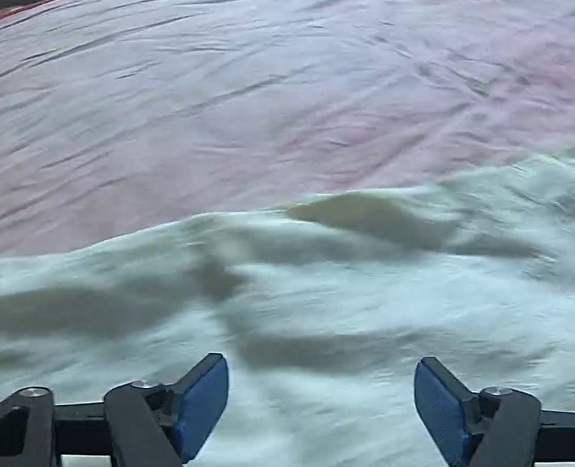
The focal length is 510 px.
<question>Who's closer to the camera, the cream pants located at (x=335, y=307) or the pink bedsheet located at (x=267, y=73)?
A. the cream pants
B. the pink bedsheet</question>
<answer>A.</answer>
<question>Compared with the surface at (x=426, y=90), is the surface at (x=510, y=426) farther from the camera?
A. No
B. Yes</question>
<answer>A.</answer>
<question>Which one is more in the foreground, the surface at (x=111, y=300) or the surface at (x=104, y=87)?
A. the surface at (x=111, y=300)
B. the surface at (x=104, y=87)</question>
<answer>A.</answer>
<question>Which is closer to the camera if you compare the surface at (x=123, y=0) and the surface at (x=325, y=170)?
A. the surface at (x=123, y=0)
B. the surface at (x=325, y=170)</question>
<answer>B.</answer>
<question>What is the distance between the camera and the surface at (x=442, y=98)?
A. 195 mm
B. 355 mm
C. 107 mm</question>
<answer>B.</answer>
